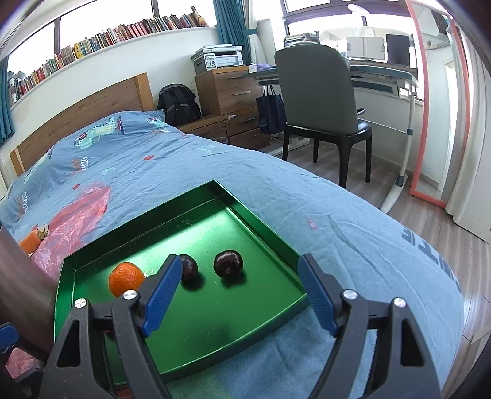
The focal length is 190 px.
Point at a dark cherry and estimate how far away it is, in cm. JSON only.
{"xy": [227, 263], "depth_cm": 17.5}
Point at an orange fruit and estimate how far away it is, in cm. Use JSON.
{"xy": [126, 276], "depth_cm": 15.8}
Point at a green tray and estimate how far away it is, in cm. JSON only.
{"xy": [214, 317], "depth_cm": 15.3}
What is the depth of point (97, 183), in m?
0.492
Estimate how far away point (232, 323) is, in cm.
14.6
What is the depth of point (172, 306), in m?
0.166
